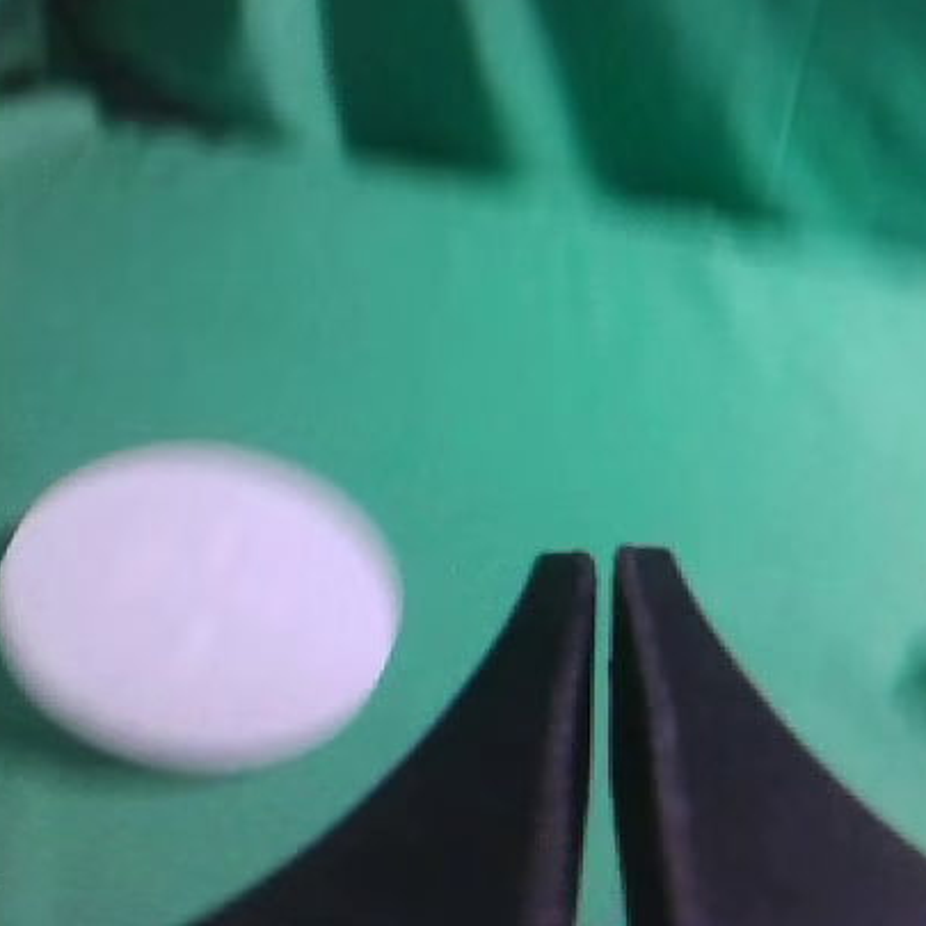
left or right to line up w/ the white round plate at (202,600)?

My answer: left.

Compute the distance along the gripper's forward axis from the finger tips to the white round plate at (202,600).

About 18.1 cm, forward only.

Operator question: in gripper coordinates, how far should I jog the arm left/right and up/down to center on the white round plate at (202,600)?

Move 11.7 cm to the left and 11.8 cm down.

